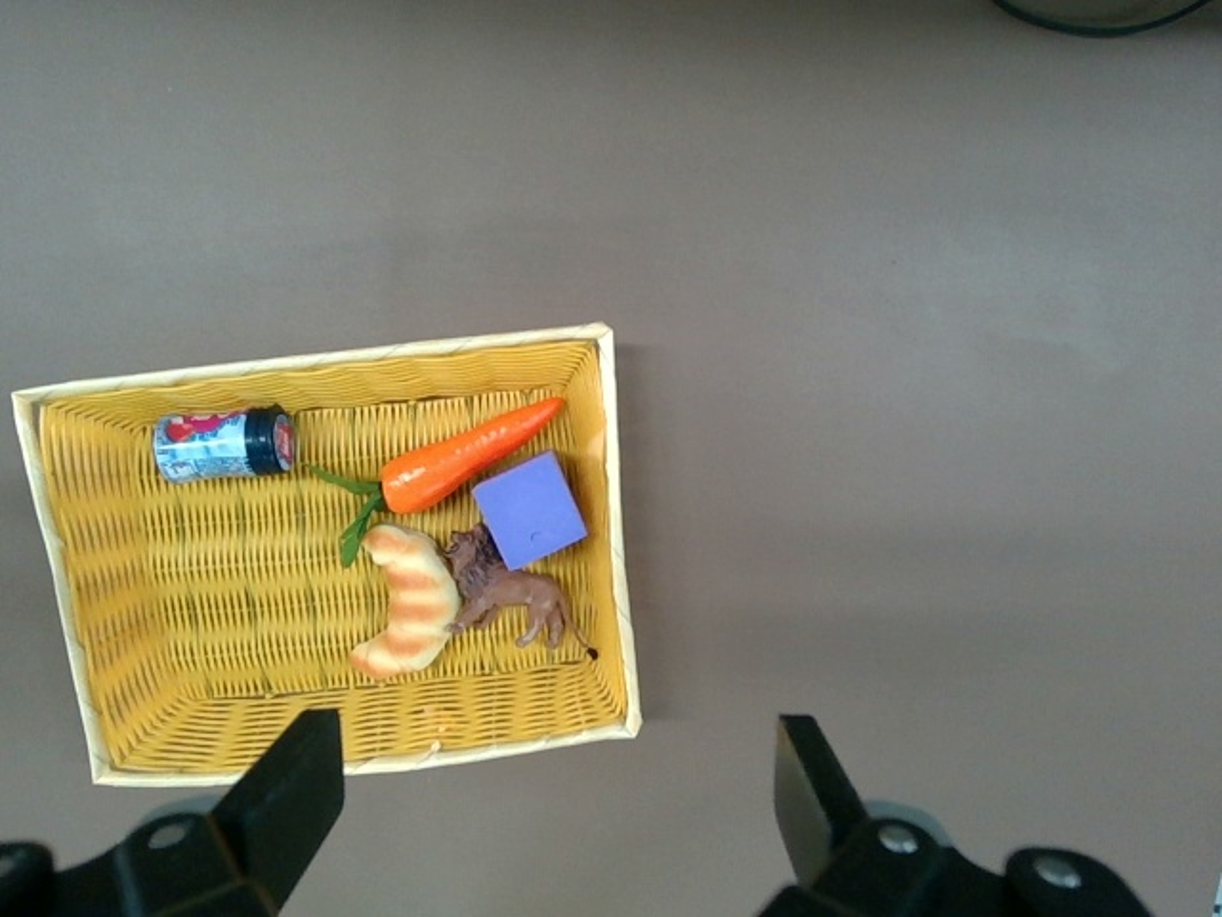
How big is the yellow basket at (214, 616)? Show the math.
Physical span ≈ 38.1 cm
Edge pixels: (58, 596), (622, 532)
Apparent span = sqrt((622 - 58)^2 + (596 - 532)^2) = 568 px
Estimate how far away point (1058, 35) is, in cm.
55.0
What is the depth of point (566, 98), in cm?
53.4
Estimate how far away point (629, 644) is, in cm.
51.2
